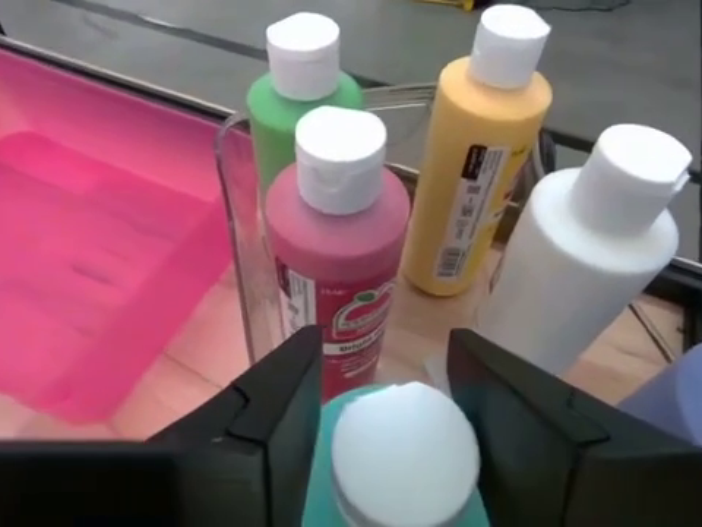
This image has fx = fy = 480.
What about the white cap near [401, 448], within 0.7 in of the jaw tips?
No

